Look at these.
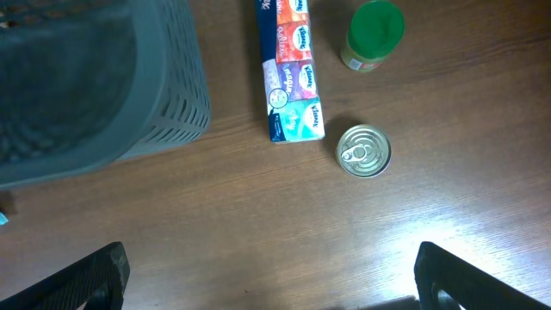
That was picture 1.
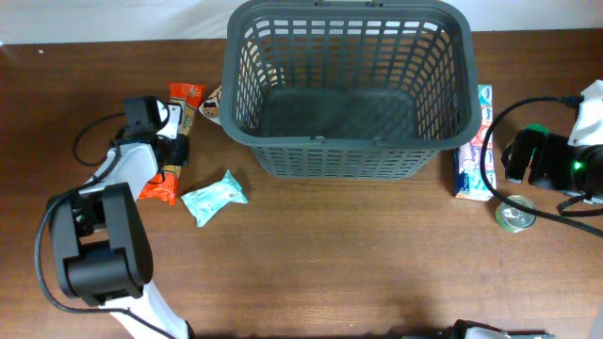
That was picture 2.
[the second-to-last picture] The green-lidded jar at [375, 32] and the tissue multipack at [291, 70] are 0.115 m apart.
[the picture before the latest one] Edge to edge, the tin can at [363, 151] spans 0.075 m.
